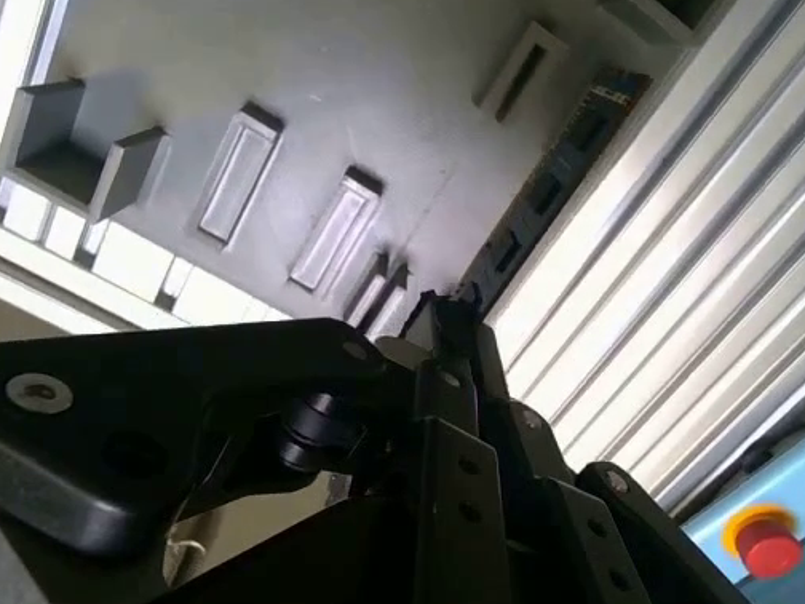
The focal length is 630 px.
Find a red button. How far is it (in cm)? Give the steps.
Location: (769, 547)
Edges: (748, 523), (786, 572)
Span in the image = √((786 − 748)² + (572 − 523)²) = 62 px
True span ≈ 2.9 cm
Distance = focal length × true span / span in the image = 630 × 2.9 / 62 = 29.5 cm
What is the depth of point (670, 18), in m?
0.205
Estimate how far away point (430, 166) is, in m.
0.265
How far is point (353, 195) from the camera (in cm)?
26.1
